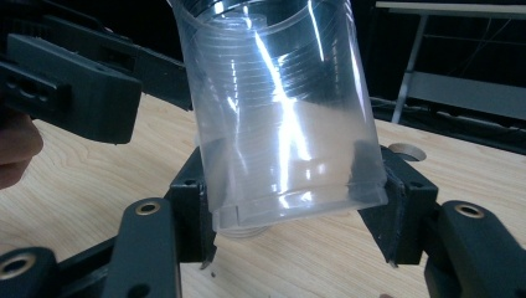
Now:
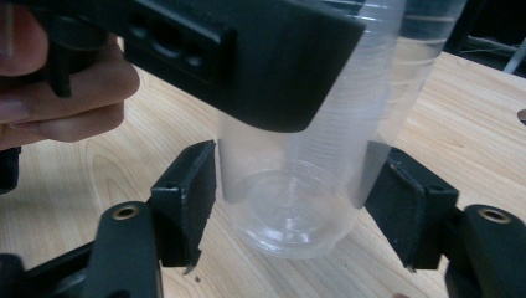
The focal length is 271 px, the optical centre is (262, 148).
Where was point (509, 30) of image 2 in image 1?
[388, 90]
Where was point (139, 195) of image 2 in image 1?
hidden
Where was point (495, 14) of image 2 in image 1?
[375, 79]
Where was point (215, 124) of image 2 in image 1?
[138, 191]
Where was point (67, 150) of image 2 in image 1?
out of view
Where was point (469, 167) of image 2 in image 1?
hidden
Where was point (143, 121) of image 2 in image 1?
[59, 199]
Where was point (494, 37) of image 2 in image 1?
[380, 96]
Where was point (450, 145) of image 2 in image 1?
hidden
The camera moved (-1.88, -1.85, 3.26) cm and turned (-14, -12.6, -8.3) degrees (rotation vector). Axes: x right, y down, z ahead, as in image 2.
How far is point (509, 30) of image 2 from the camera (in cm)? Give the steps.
Match in image 1: (388, 90)
Lens distortion: small
Corrected for the turn = (388, 90) rotated by (14, 12.6, 8.3) degrees = (501, 29)
Shift in x = 501 − 509 = -8 px, too small to triangulate
Depth by eye ≈ 160.4 cm
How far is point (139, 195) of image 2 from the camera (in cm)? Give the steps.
Match in image 1: hidden, so can't triangulate
Depth by eye ≈ 23.2 cm
